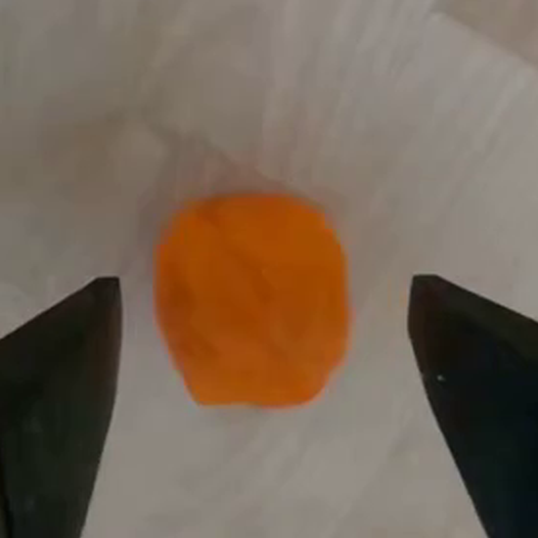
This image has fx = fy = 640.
Teleop here, how wide is the small orange fruit at pixel (251, 298) so I can set the jaws (inches)?
1.4
Where along the depth axis is the small orange fruit at pixel (251, 298), counting from the camera (inches)?
4.4
